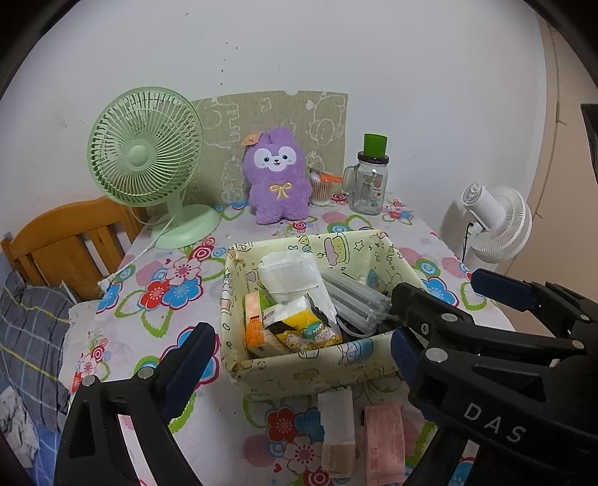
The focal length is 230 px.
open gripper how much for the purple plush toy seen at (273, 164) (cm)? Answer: Best guess: 12 cm.
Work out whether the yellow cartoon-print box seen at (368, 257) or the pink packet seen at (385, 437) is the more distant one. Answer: Farther: the yellow cartoon-print box
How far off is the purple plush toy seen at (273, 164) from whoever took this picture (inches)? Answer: The purple plush toy seen at (273, 164) sits about 18 in away.
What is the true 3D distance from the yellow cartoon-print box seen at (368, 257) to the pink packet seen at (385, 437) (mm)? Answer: Approximately 224 mm.
